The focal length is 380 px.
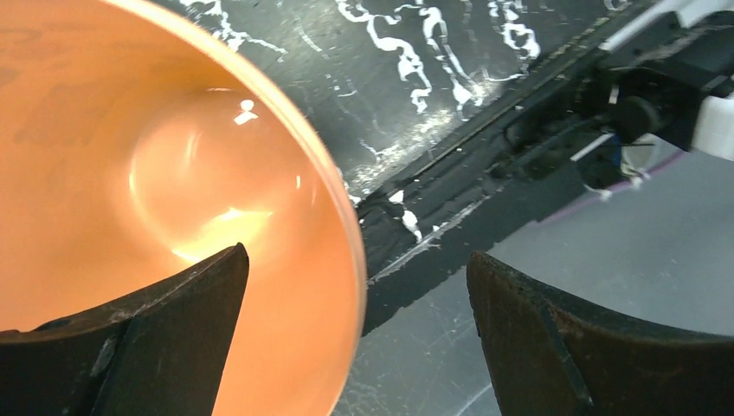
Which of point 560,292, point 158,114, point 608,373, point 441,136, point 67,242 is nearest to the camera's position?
point 608,373

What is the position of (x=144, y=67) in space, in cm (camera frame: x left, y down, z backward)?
(15.4, -10.3, -26.4)

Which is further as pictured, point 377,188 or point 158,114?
point 377,188

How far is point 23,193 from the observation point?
0.801 ft

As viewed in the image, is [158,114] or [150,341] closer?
[150,341]

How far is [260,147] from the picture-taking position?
36.6cm

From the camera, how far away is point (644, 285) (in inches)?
17.91

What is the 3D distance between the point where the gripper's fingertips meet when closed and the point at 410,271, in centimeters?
28.1

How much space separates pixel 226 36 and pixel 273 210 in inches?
6.63

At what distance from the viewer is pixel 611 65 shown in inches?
13.98

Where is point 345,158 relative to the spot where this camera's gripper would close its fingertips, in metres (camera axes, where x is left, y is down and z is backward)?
(0.013, -0.073, -0.231)

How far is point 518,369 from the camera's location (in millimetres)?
103

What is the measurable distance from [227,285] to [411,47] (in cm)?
30.5

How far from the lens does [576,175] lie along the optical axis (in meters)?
0.406

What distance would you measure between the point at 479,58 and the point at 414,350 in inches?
13.15

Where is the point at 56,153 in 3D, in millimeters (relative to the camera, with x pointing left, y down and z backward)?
(214, -41, -261)

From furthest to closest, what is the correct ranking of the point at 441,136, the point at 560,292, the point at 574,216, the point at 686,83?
1. the point at 574,216
2. the point at 441,136
3. the point at 686,83
4. the point at 560,292

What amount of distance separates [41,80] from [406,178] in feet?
0.970

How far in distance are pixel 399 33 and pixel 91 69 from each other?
25.1cm

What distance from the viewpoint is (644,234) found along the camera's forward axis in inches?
17.13

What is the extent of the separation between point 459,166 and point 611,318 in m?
0.323

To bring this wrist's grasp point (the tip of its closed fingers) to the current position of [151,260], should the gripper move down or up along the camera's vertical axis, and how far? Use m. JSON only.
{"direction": "down", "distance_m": 0.030}

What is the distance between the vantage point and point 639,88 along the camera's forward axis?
0.282 meters

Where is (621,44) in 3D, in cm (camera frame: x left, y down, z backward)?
(-26.2, -16.7, -37.0)

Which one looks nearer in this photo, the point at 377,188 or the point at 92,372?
the point at 92,372

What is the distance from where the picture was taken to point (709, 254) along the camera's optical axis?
45.1cm

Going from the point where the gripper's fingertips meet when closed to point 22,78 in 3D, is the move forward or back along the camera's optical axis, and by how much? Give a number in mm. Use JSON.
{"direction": "forward", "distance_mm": 53}
